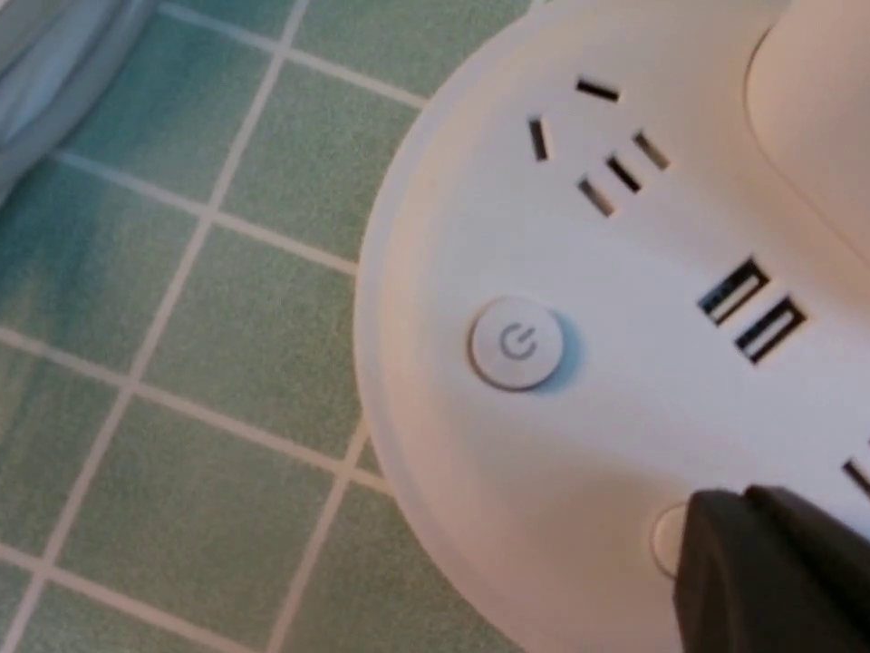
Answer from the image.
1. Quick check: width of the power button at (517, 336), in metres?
0.015
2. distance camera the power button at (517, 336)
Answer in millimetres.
133
